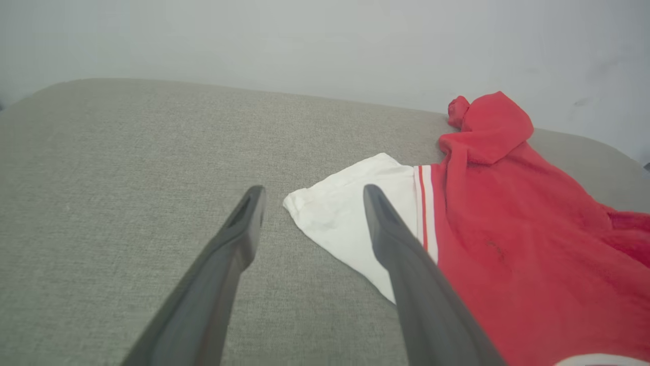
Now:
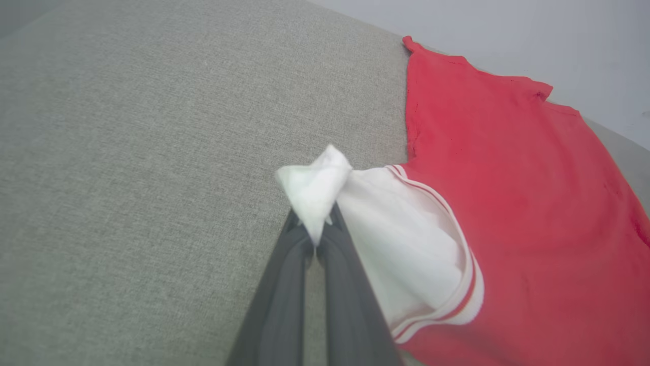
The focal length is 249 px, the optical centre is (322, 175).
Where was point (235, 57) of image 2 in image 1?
[107, 187]
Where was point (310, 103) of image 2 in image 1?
[197, 224]
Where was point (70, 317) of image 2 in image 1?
out of view
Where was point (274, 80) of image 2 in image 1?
[154, 205]
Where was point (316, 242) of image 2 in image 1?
moved
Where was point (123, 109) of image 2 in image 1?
out of view
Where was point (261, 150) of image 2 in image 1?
[127, 317]
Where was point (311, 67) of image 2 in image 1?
[202, 173]
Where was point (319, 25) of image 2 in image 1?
[219, 114]
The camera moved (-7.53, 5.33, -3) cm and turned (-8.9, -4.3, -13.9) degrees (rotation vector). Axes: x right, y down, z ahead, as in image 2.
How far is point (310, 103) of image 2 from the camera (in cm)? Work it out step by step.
Match in image 1: (197, 224)
Lens distortion: small
Without the rotation = (197, 224) rotated by (8.9, 4.3, 13.9) degrees = (217, 156)
Shift in x = 217 − 310 = -93 px
Pixels from centre = 217 − 322 = -105 px
Depth = (focal length × move right − pixels from centre × move ahead) / shift = (249 × (-7.53) − (-105) × (-3)) / (-93) = (-1874.97 − 315) / (-93) = -2189.97 / (-93) = 23.5 cm
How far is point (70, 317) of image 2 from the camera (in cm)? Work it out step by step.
Match in image 1: out of view, so can't triangulate
Depth by eye ≈ 12.1 cm
